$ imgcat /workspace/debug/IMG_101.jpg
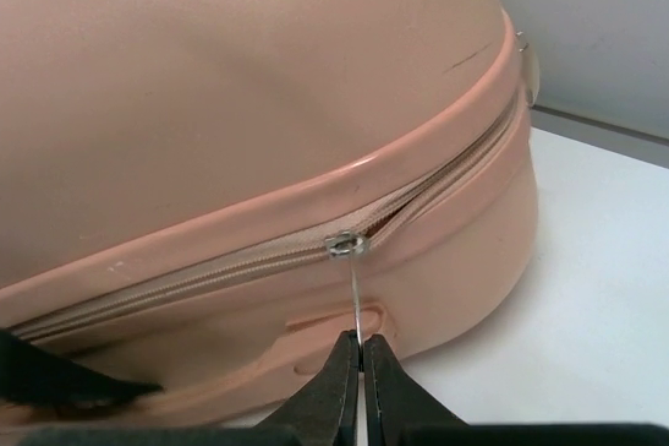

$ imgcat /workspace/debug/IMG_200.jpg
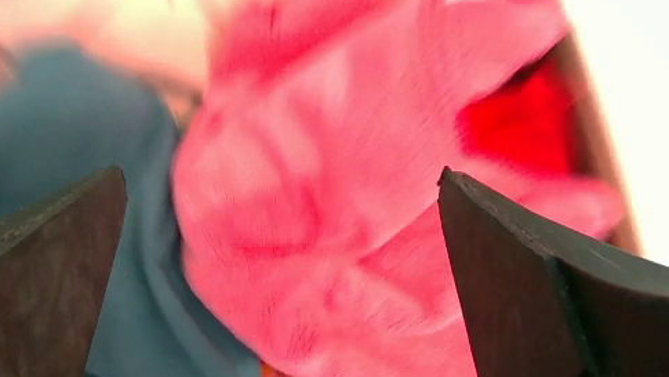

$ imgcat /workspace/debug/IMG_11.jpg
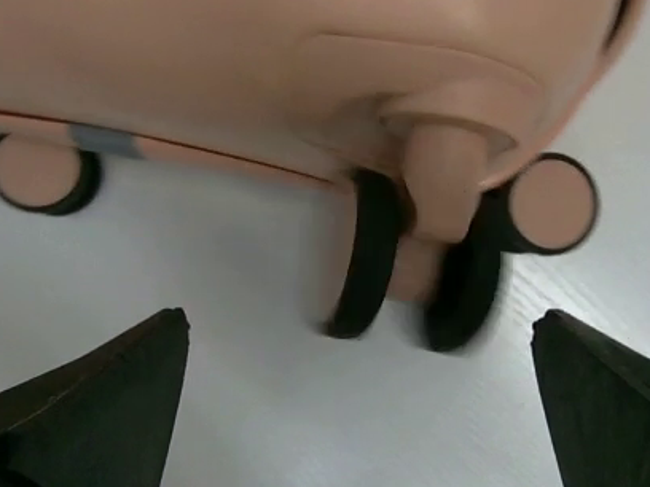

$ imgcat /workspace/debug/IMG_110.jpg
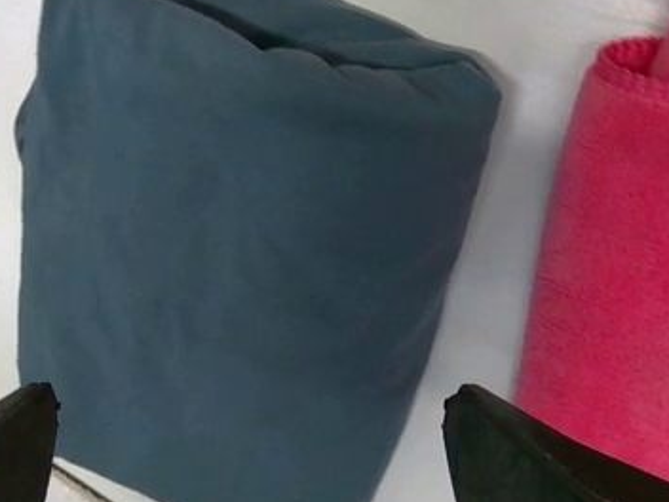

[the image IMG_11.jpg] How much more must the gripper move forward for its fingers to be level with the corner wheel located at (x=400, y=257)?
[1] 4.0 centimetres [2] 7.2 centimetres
1
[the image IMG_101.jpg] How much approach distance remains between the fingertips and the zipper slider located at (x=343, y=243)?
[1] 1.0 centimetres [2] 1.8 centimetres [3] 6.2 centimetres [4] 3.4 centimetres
4
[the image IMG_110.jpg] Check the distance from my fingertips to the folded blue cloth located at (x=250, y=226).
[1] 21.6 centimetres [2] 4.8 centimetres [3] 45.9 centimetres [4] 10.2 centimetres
4
